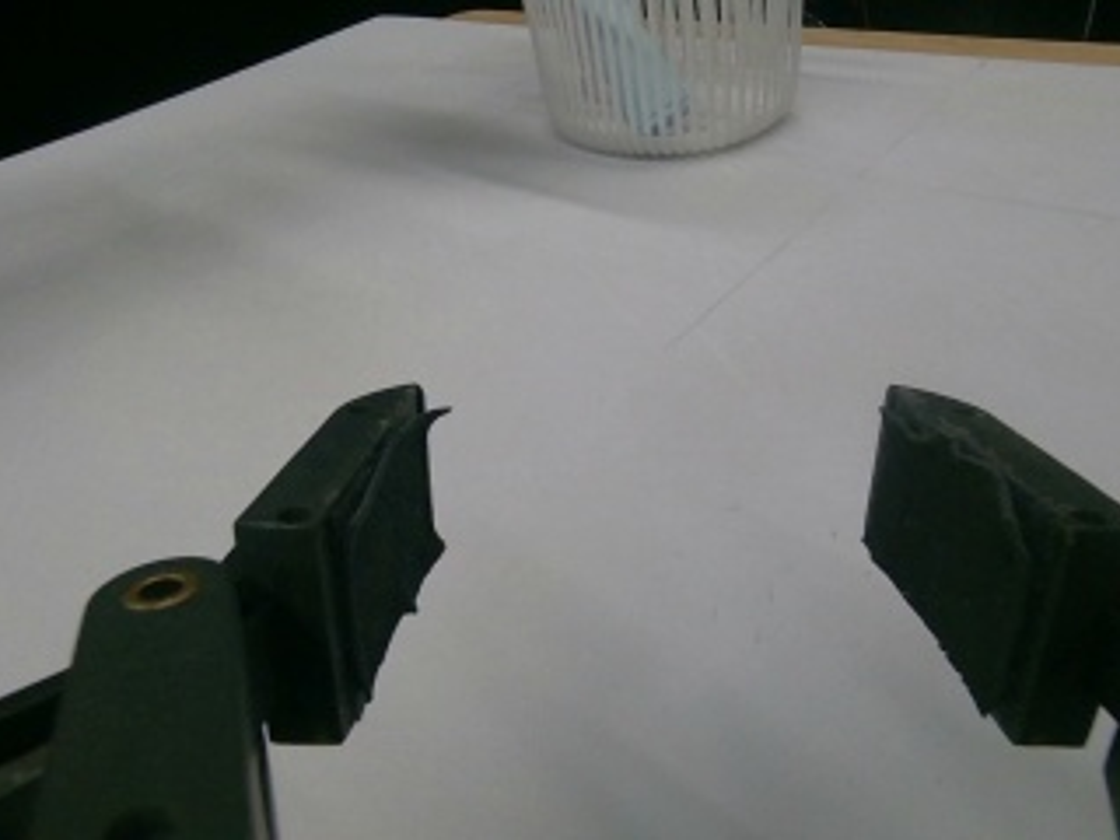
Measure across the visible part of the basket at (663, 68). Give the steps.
Physical size ≈ 11.8 cm
Edge pixels: (540, 78), (796, 78)
Size in the image = 796 − 540 = 256 px
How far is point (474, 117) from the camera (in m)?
0.424
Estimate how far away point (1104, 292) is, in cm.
22.6
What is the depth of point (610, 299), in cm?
26.4
